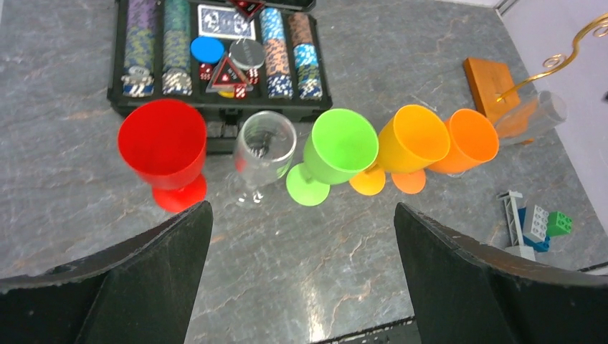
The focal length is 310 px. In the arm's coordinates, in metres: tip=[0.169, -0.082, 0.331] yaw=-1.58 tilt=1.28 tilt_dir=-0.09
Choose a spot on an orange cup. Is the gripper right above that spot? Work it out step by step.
Orange cup: at (474, 136)
Where the gripper would land: (243, 270)
Error right in the picture ≈ 0.319 m
Error up in the picture ≈ 0.189 m
Picture right, in the arm's axes = (cos(yaw), sin(yaw)) = (cos(-1.58), sin(-1.58)) = (-0.009, -1.000)
Picture up, in the arm's axes = (-sin(yaw), cos(yaw)) = (1.000, -0.009)
Move = error right × picture right + error up × picture up = 0.319 × (-0.009, -1.000) + 0.189 × (1.000, -0.009) = (0.186, -0.321) m
Target = tip + move = (0.169, -0.082) + (0.186, -0.321) = (0.355, -0.403) m
Distance to move = √(0.186² + (-0.321)²) = 0.371 m
Lined up (within 0.02 m)? 0.371 ≥ 0.02, so no
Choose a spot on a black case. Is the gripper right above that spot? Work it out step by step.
Black case: at (229, 111)
Where the gripper would land: (243, 270)
Error right in the picture ≈ -0.042 m
Error up in the picture ≈ 0.224 m
Picture right, in the arm's axes = (cos(yaw), sin(yaw)) = (cos(-1.58), sin(-1.58)) = (-0.009, -1.000)
Picture up, in the arm's axes = (-sin(yaw), cos(yaw)) = (1.000, -0.009)
Move = error right × picture right + error up × picture up = -0.042 × (-0.009, -1.000) + 0.224 × (1.000, -0.009) = (0.224, 0.040) m
Target = tip + move = (0.169, -0.082) + (0.224, 0.040) = (0.393, -0.042) m
Distance to move = √(0.224² + 0.040²) = 0.228 m
Lined up (within 0.02 m)? 0.228 ≥ 0.02, so no
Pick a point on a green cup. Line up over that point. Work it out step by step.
Green cup: at (340, 148)
Where the gripper would land: (243, 270)
Error right in the picture ≈ 0.113 m
Error up in the picture ≈ 0.155 m
Picture right, in the arm's axes = (cos(yaw), sin(yaw)) = (cos(-1.58), sin(-1.58)) = (-0.009, -1.000)
Picture up, in the arm's axes = (-sin(yaw), cos(yaw)) = (1.000, -0.009)
Move = error right × picture right + error up × picture up = 0.113 × (-0.009, -1.000) + 0.155 × (1.000, -0.009) = (0.154, -0.114) m
Target = tip + move = (0.169, -0.082) + (0.154, -0.114) = (0.323, -0.196) m
Distance to move = √(0.154² + (-0.114)²) = 0.192 m
Lined up already (within 0.02 m)? 0.192 ≥ 0.02, so no
